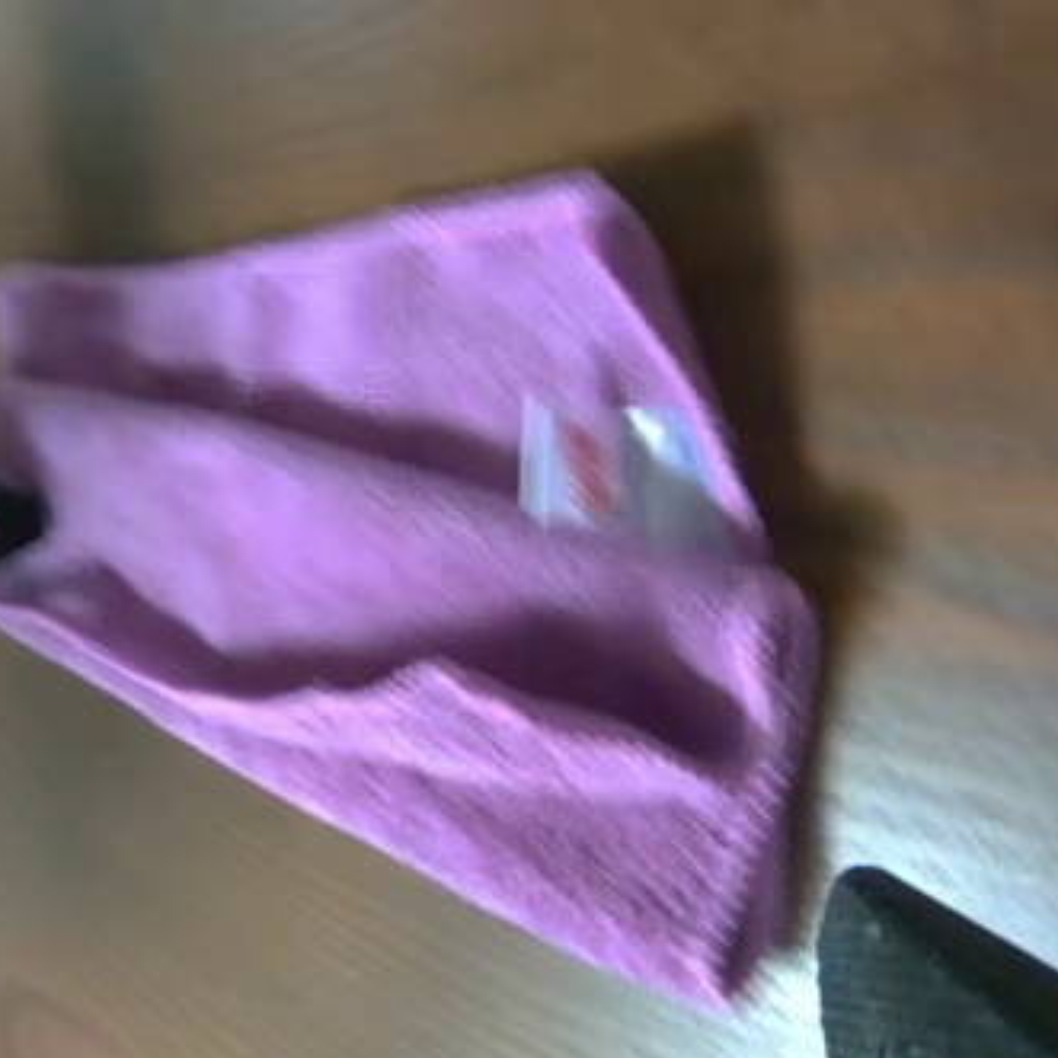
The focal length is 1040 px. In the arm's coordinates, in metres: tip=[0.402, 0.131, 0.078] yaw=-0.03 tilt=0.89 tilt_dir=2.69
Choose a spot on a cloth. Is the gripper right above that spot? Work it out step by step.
Cloth: pixel (500, 685)
Where the gripper would land: (828, 769)
Offset right in the image ≈ -0.056 m
Offset up in the image ≈ 0.004 m
Image right, in the arm's axes = (cos(yaw), sin(yaw)) = (cos(-0.03), sin(-0.03)) = (1.000, -0.030)
Image up, in the arm's axes = (-sin(yaw), cos(yaw)) = (0.030, 1.000)
Move = offset right × image right + offset up × image up = -0.056 × (1.000, -0.030) + 0.004 × (0.030, 1.000) = (-0.056, 0.006) m
Goal = tip + move = (0.402, 0.131) + (-0.056, 0.006) = (0.346, 0.137) m
Distance to move = √((-0.056)² + 0.006²) = 0.056 m
Lined up (within 0.02 m)? 0.056 ≥ 0.02, so no
